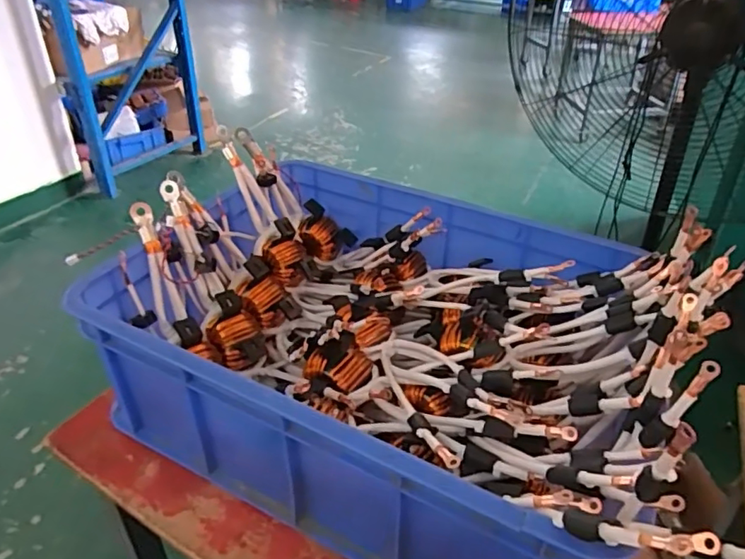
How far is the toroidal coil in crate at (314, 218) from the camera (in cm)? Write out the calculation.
Edges: (235, 134), (352, 248)
Real size ≈ 26.0 cm
Apparent size = √((352 - 235)² + (248 - 134)²) = 163 px
Focal length ≈ 530 px
Depth = focal length · real size / apparent size = 530 · 26.0 / 163 = 84.5 cm
